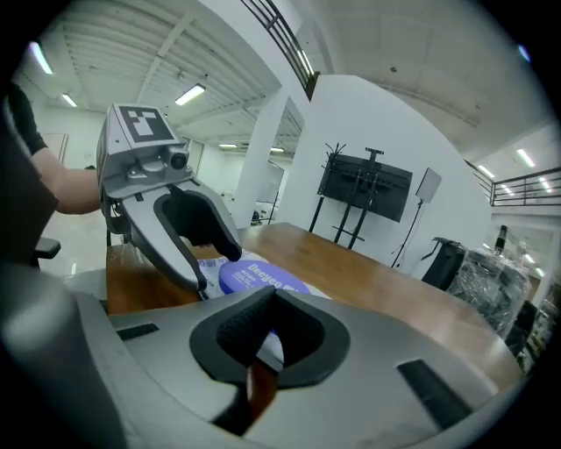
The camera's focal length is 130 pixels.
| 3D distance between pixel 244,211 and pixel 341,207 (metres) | 1.43 |
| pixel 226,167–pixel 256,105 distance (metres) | 4.08 |
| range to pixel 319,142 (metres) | 1.99 |
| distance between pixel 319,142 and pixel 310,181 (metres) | 0.71 |
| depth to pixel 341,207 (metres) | 1.89 |
